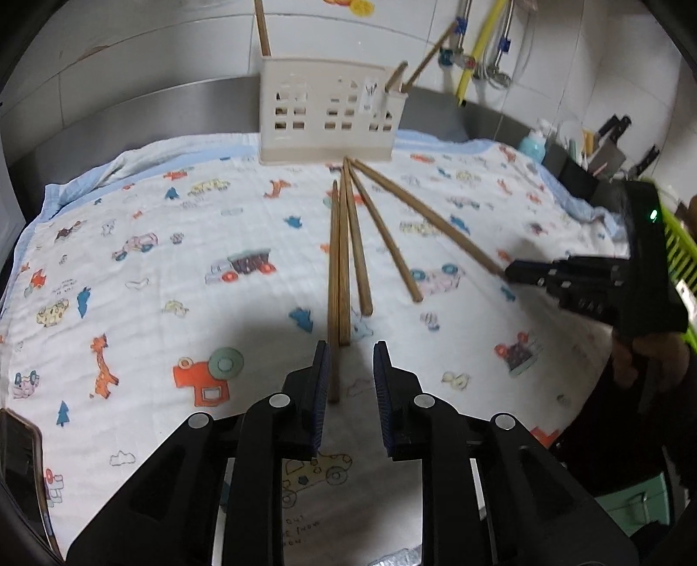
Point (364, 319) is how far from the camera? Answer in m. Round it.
approx. 0.18 meters

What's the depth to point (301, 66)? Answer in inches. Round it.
approx. 9 inches

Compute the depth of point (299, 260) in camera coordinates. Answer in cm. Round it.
approx. 20 centimeters

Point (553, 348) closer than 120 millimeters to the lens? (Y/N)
N

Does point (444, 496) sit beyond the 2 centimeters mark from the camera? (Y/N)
Y

